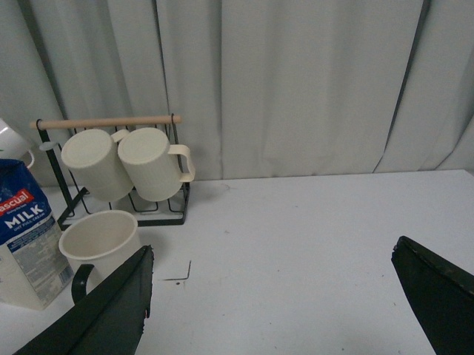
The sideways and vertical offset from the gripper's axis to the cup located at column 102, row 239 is 20.3 cm to the left and 21.6 cm down.
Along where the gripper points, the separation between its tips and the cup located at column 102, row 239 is 24.7 cm.
